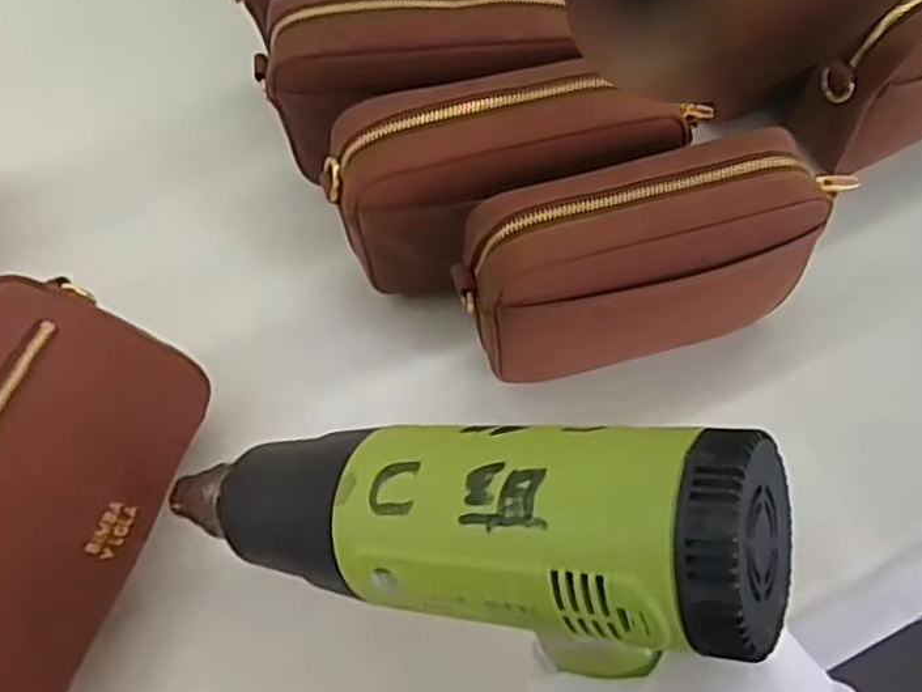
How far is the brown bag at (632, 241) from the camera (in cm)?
41.9
